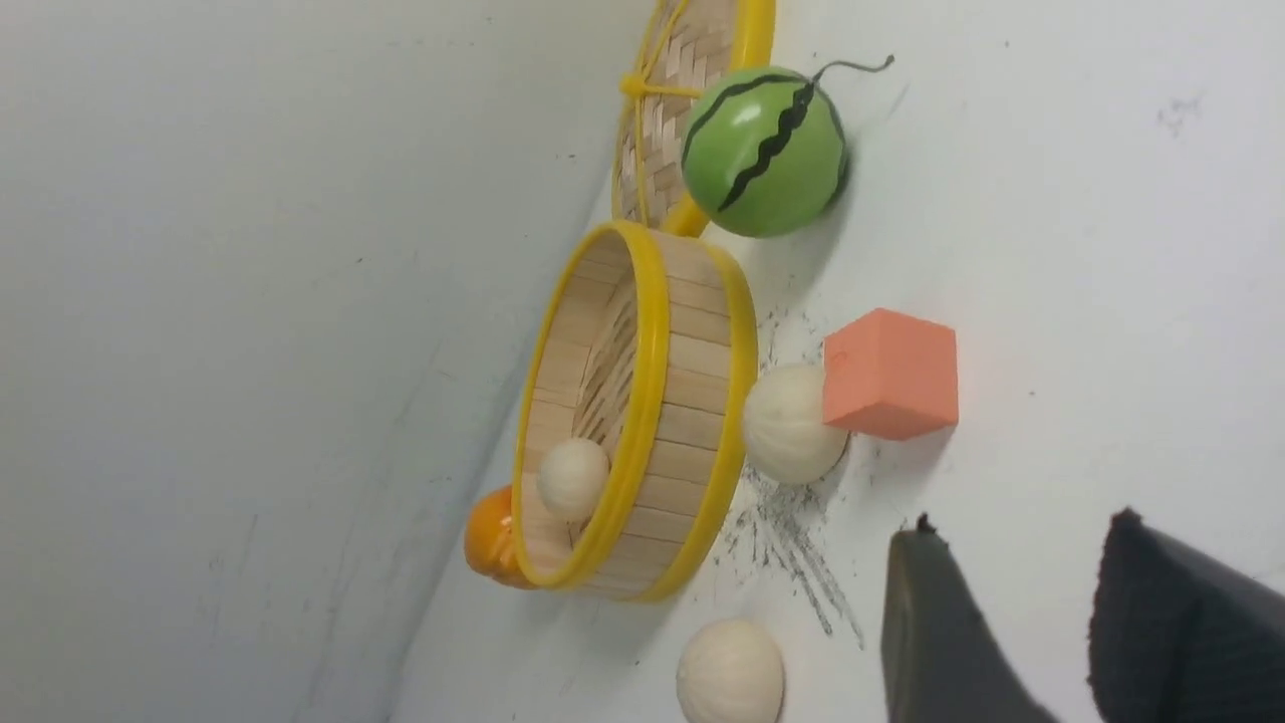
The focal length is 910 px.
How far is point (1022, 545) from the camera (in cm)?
28.8
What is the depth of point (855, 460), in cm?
37.8
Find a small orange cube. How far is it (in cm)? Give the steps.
Pixel: (889, 352)
Endpoints: (825, 374), (957, 374)
Size in the image = 957 - 825 = 132 px
True size: about 4.7 cm
Depth = focal length * true size / size in the image = 910 * 4.7 / 132 = 32.4 cm
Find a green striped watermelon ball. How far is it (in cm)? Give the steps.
Pixel: (765, 147)
Endpoints: (739, 71), (786, 233)
Size in the image = sqrt((786 - 739)^2 + (233 - 71)^2) = 169 px
True size: about 7.4 cm
Depth = focal length * true size / size in the image = 910 * 7.4 / 169 = 39.8 cm
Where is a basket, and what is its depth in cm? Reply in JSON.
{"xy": [645, 365], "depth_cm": 44.9}
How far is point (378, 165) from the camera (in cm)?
76.5
